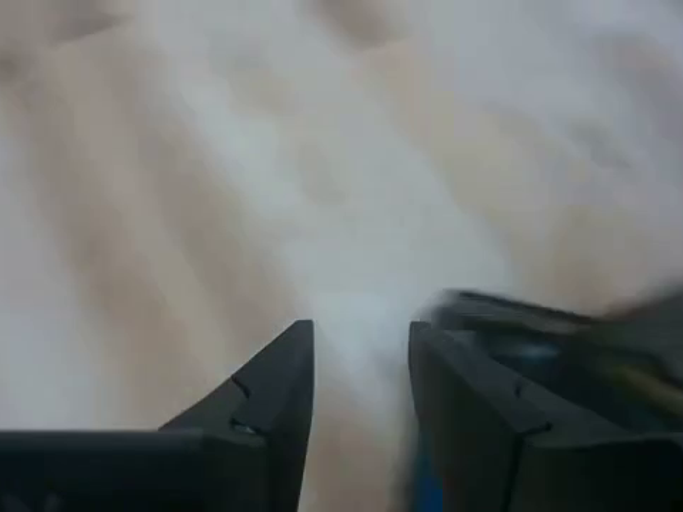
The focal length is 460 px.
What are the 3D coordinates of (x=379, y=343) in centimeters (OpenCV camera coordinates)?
(1.6, 3.8, 20.0)

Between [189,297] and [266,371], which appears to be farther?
[189,297]

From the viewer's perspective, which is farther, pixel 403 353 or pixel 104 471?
pixel 403 353

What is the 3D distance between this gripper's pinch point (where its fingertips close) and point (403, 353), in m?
0.10

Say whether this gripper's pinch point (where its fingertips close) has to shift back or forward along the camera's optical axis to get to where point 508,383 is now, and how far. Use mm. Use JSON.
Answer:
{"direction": "back", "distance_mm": 34}

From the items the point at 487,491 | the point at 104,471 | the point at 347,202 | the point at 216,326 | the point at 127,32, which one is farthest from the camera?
the point at 127,32

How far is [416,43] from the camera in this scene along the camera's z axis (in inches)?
10.51

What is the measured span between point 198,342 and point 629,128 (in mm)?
249

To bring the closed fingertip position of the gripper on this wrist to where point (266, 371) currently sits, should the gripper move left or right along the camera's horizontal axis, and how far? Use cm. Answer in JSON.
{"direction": "left", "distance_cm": 1.8}

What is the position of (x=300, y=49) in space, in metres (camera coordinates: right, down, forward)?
(-0.023, -0.116, 0.259)

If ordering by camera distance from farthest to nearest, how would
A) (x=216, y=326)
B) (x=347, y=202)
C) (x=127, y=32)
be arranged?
(x=127, y=32) > (x=347, y=202) > (x=216, y=326)

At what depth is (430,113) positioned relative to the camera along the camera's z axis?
0.817ft

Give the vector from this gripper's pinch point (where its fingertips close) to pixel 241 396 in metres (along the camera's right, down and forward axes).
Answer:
(-0.020, 0.001, -0.042)

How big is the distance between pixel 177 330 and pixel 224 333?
0.066ft

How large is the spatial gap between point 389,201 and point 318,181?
36 mm

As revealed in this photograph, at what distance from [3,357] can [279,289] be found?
0.12m

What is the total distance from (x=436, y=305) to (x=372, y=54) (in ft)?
0.48

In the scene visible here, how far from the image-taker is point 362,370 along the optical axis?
0.641ft

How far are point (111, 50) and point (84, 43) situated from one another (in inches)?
0.64

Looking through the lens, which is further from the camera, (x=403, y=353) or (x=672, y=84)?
(x=672, y=84)

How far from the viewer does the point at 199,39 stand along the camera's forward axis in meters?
0.26

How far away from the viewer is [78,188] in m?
0.21

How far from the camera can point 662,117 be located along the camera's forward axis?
26.2 centimetres

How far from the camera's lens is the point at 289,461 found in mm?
73

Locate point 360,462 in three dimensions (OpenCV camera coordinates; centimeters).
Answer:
(0.7, 8.2, 18.2)

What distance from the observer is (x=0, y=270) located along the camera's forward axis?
0.642 feet

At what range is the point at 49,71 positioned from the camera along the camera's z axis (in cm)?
23.8
